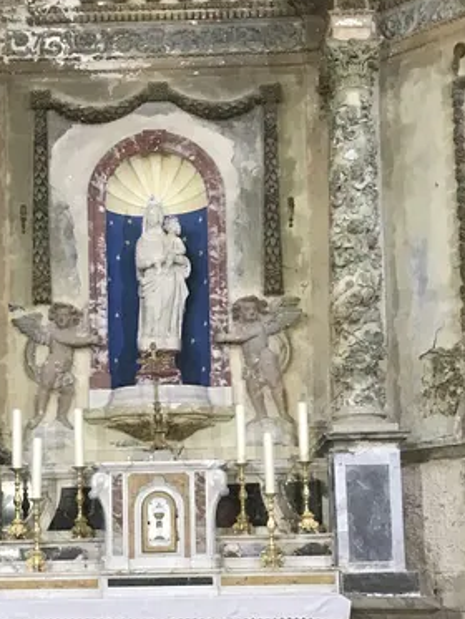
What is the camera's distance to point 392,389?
1006cm

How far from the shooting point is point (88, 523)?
965 cm

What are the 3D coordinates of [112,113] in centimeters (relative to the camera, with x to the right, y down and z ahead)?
(-107, -170, 1089)

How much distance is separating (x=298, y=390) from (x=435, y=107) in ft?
8.47

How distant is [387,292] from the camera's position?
1023 cm

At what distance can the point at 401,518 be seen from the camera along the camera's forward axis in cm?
925

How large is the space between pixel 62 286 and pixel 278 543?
327cm

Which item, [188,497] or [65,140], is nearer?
[188,497]

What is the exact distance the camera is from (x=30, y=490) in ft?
31.5

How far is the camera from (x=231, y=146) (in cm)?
1097

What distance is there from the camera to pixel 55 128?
10.9 metres

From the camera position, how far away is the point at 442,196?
10.2 metres

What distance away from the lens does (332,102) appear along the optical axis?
33.3 ft

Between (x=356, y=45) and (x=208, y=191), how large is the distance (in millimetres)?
1745

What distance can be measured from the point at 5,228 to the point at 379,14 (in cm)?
366

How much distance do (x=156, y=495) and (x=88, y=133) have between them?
3.80 meters

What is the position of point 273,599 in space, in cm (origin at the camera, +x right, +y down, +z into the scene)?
(28, 196, 802)

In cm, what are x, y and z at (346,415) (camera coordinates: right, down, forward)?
(89, 84, 954)

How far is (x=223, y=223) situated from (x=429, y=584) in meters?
3.61

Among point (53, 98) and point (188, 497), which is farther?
point (53, 98)

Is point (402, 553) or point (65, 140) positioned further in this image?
point (65, 140)
